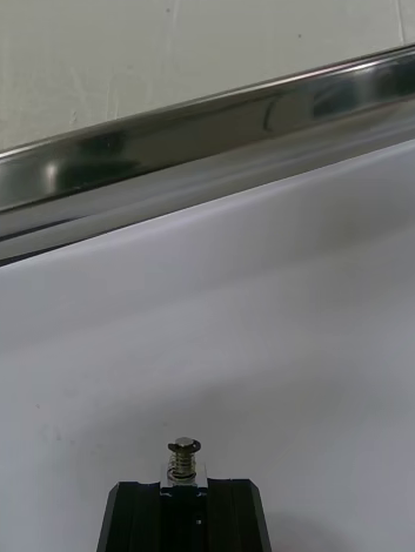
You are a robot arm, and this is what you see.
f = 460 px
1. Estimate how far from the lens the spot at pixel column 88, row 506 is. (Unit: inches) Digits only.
5.3
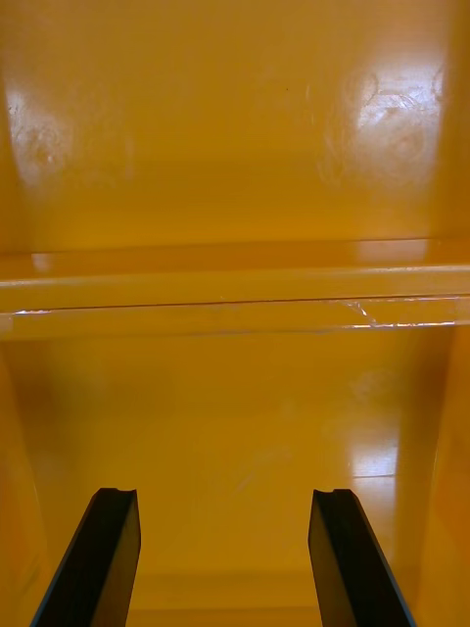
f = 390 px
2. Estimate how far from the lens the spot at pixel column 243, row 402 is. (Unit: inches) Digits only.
10.6
